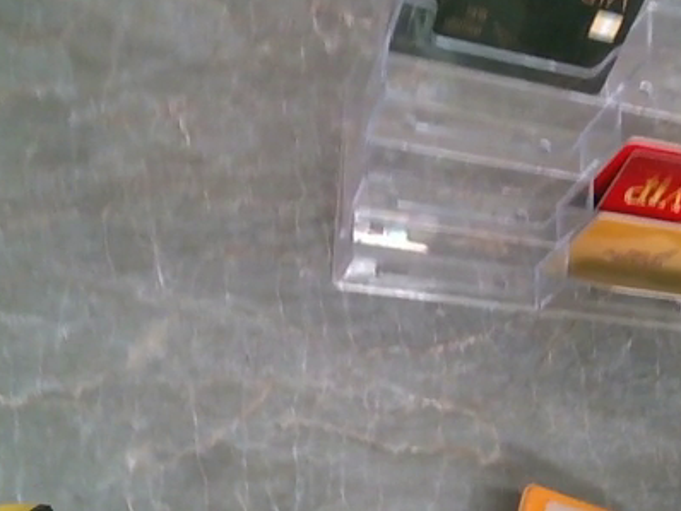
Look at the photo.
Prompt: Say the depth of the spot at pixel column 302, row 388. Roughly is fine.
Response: It's about 29 centimeters away.

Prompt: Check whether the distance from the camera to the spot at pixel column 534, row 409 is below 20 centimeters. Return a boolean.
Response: False

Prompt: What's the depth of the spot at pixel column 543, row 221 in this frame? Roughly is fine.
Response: It's 33 centimeters away.

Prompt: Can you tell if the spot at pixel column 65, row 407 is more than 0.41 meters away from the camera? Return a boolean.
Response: False

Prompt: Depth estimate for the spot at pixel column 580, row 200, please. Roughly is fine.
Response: I'd say 29 centimeters.

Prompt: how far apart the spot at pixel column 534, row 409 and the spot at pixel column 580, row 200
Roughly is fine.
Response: Roughly 10 centimeters.

